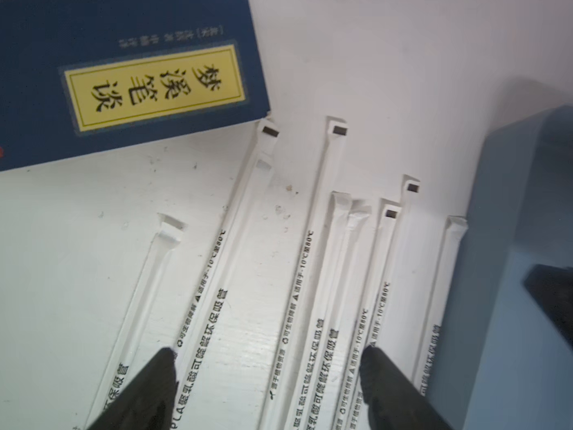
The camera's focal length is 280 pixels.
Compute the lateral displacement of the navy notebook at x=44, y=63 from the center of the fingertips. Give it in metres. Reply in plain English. To line the gripper up with the navy notebook at x=44, y=63, it needs to move 0.120 m to the left.
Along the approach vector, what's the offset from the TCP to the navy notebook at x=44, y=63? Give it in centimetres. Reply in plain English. The approach depth from the fingertips to the navy notebook at x=44, y=63 is about 9.6 cm.
